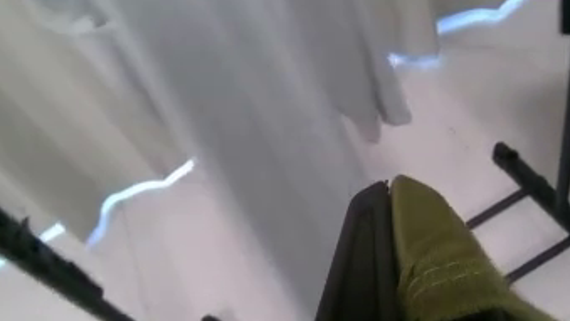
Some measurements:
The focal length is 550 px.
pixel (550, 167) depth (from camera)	1.10 m
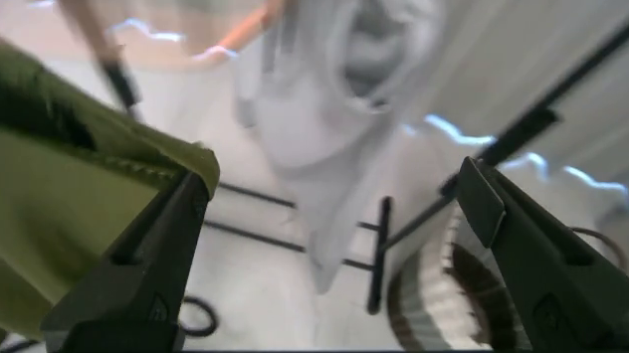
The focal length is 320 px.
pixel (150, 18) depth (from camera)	1.36 m
